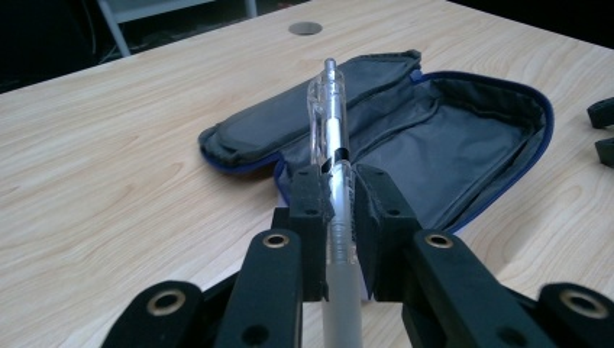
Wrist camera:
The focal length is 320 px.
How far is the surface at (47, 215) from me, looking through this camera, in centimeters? about 23.8cm
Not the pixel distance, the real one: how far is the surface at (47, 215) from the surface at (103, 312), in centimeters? about 10.6cm
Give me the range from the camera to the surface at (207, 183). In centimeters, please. about 25.7cm
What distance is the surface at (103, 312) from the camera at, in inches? about 7.3in
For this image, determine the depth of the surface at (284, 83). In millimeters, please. about 362mm
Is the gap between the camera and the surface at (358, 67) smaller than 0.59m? yes
